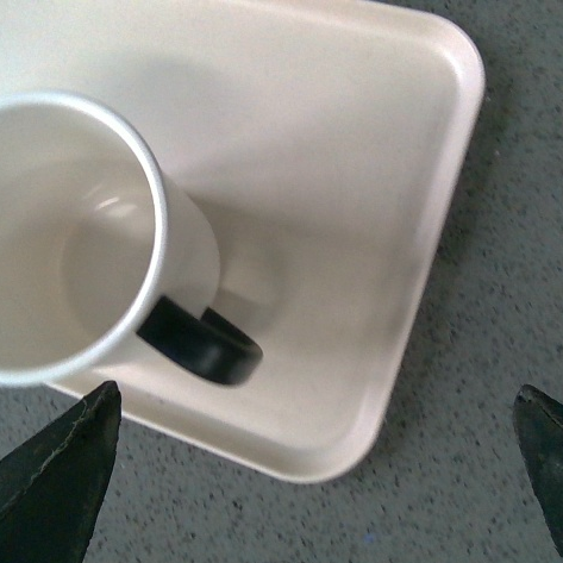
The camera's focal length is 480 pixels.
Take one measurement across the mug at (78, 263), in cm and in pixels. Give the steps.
Real size ≈ 8.6 cm
Opposite edges: (78, 94), (79, 369)
Size in the image = √((79 − 78)² + (369 − 94)²) = 275 px
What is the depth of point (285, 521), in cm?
21.0
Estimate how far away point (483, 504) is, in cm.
20.2
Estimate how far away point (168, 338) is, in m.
0.151
